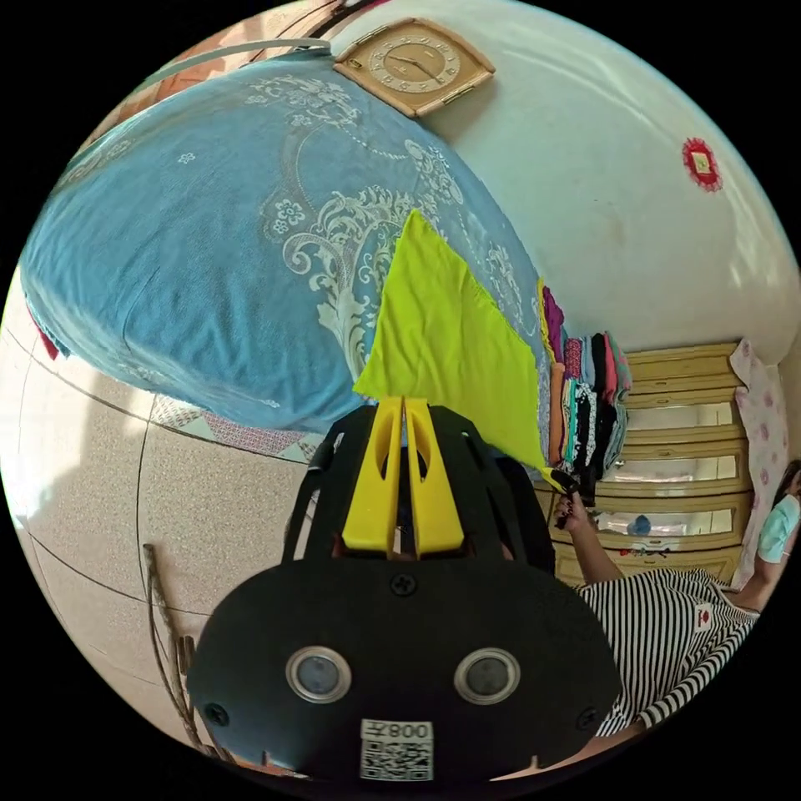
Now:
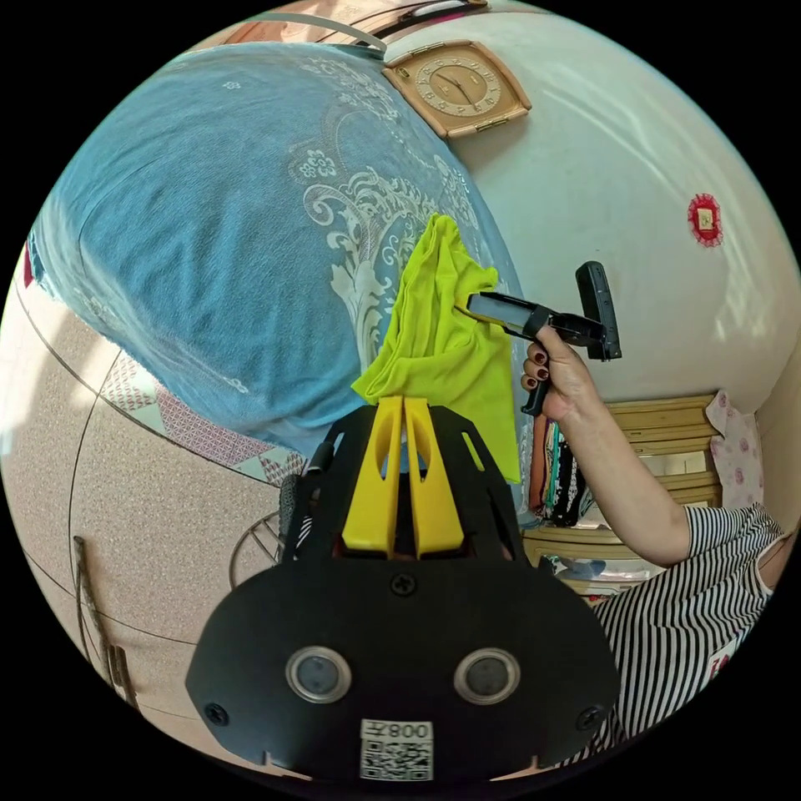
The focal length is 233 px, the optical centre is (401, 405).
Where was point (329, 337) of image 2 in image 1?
[326, 361]
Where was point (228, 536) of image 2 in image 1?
[280, 514]
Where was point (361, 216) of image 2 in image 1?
[334, 249]
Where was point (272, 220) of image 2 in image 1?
[264, 288]
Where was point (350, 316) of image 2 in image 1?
[338, 340]
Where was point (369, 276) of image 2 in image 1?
[349, 301]
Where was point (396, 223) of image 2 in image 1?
[368, 239]
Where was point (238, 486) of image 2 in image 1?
[283, 470]
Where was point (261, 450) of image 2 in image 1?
[298, 437]
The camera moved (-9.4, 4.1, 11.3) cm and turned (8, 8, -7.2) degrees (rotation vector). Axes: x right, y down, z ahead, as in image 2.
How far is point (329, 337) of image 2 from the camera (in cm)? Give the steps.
In image 1: (326, 361)
Lens distortion: small
With the camera's turn undone = (326, 361) rotated by (-8, -8, 7.2) degrees = (295, 381)
Disparity in y = 381 - 337 = 44 px
Pixels from centre = 381 - 405 = -24 px
Depth = (focal length · move down - pixels from centre · move ahead) / disparity = (233 · 4.1 - (-24) · 11.3) / 44 = (955.3 - (-271.2)) / 44 = 1226.5 / 44 = 27.9 cm
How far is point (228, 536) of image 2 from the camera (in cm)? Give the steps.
In image 1: (280, 514)
Lens distortion: too large to triangulate
Estimated depth ≈ 81.5 cm
